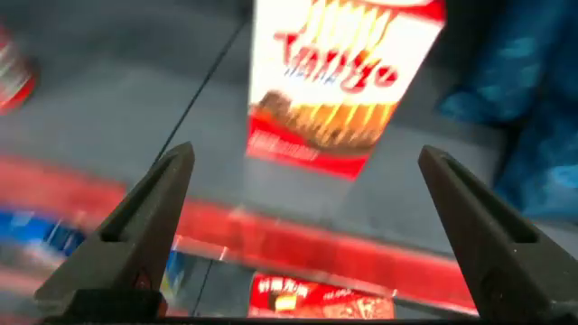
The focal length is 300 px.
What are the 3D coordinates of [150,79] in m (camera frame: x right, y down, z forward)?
(-0.145, -0.087, 0.310)

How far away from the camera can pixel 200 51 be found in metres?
0.354

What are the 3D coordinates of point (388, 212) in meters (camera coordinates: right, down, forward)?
(0.081, 0.040, 0.237)

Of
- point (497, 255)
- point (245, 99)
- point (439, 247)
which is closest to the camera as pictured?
point (497, 255)

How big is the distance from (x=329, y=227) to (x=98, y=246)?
0.565 feet

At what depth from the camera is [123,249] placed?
0.071 meters

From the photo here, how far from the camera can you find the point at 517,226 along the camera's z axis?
0.080 meters

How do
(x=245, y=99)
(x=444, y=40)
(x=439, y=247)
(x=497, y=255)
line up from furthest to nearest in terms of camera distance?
(x=444, y=40), (x=245, y=99), (x=439, y=247), (x=497, y=255)

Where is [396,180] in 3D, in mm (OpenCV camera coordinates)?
(95, 15, 260)

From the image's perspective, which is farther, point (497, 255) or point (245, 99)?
point (245, 99)

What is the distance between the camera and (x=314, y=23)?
0.164 metres

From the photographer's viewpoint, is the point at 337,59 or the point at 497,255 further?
the point at 337,59

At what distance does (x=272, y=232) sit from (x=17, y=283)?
0.564m

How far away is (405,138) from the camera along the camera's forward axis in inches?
11.69

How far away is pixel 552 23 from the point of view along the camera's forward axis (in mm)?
257

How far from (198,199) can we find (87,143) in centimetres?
11.1

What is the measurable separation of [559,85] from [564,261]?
0.248 metres

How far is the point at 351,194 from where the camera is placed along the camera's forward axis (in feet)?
0.799

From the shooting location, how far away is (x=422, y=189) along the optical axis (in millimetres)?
257

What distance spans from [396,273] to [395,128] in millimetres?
147

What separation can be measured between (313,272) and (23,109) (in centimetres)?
28.7

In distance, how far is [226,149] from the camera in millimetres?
262

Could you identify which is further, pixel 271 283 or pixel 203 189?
pixel 271 283
